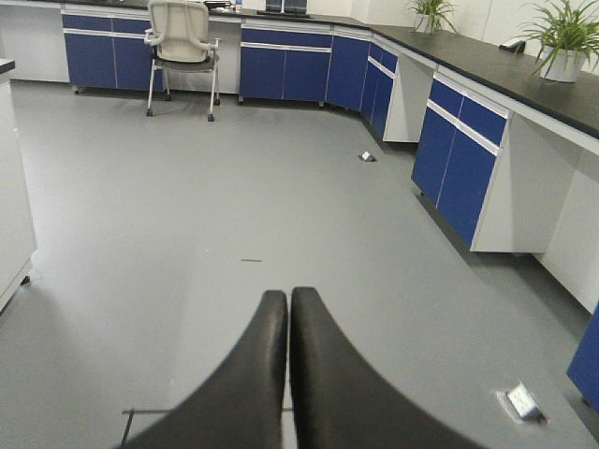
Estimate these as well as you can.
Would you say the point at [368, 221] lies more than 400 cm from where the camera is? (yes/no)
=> No.
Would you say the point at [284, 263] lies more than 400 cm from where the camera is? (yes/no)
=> No.
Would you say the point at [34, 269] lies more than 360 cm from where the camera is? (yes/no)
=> No.
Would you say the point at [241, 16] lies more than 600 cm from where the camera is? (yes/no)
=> No.
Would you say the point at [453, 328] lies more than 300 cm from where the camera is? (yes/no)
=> No.
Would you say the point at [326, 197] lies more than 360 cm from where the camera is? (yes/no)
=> No.
